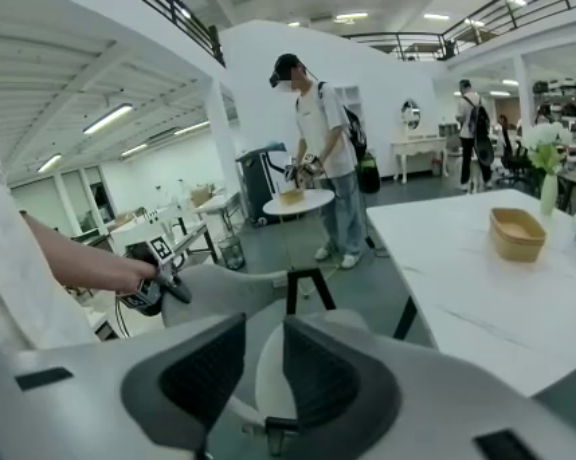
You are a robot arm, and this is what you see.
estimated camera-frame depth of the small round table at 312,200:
1.28 m
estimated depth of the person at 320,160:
1.32 m
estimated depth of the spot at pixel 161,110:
3.36 m
